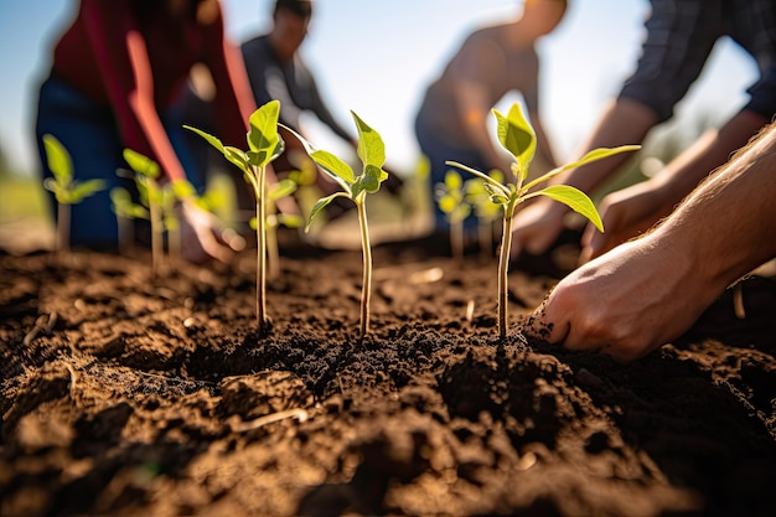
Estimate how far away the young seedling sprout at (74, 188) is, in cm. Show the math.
Endpoints: (45, 134), (67, 250)
Real span ≈ 14.6 cm
Apparent span = √((67 − 45)² + (250 − 134)²) = 118 px
Focal length ≈ 560 px
Distance = focal length × real span / apparent span = 560 × 14.6 / 118 = 69.3 cm
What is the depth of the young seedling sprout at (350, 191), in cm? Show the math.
Endpoints: (319, 148), (363, 335)
Real span ≈ 12.3 cm
Apparent span = √((363 − 319)² + (335 − 148)²) = 192 px
Distance = focal length × real span / apparent span = 560 × 12.3 / 192 = 35.9 cm
